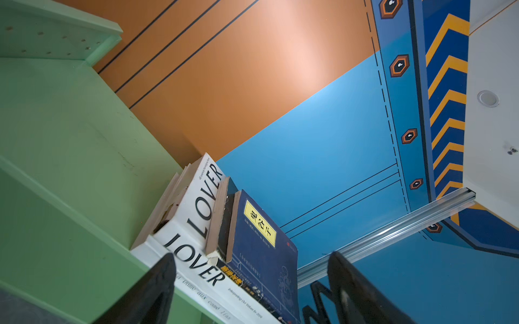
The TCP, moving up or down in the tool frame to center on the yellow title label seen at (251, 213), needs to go 130 millimetres down.
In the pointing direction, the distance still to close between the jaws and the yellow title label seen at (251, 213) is 179 millimetres.
